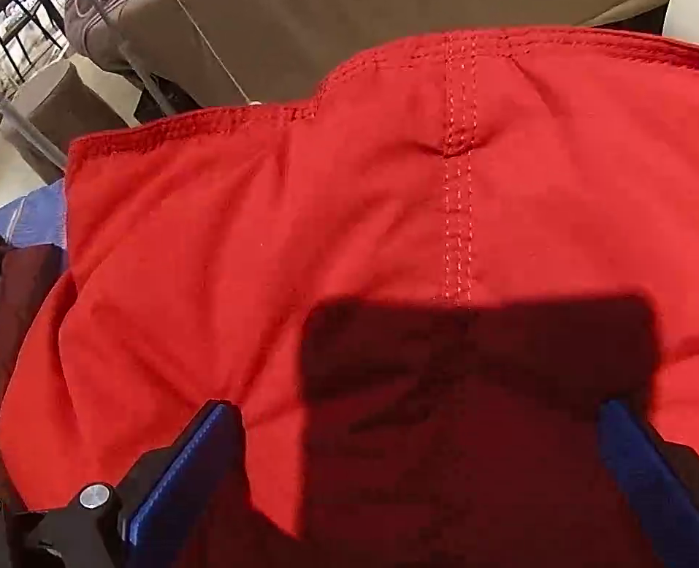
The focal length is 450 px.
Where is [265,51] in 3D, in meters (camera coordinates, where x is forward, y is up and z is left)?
(0.953, 0.542, 0.216)

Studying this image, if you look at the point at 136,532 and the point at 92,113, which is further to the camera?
the point at 92,113

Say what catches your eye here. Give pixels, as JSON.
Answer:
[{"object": "puffy red jacket", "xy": [456, 247]}]

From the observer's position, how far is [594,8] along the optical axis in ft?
2.96

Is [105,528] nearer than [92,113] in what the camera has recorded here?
Yes

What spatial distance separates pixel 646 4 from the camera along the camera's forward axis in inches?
34.12

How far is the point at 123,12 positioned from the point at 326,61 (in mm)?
519

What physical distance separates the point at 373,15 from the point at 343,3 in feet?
0.26

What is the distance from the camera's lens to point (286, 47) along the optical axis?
0.95m

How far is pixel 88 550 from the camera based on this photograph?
0.182 feet

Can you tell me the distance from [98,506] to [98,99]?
1.62 metres

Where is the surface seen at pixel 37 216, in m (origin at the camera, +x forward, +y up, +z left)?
(0.393, 0.067, 0.339)

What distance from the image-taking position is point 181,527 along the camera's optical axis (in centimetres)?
8.2

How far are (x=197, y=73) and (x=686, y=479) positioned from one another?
3.866 ft

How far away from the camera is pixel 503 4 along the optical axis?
89.3 cm

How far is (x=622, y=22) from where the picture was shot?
38.78 inches

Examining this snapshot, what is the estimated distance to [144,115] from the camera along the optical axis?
3.846ft
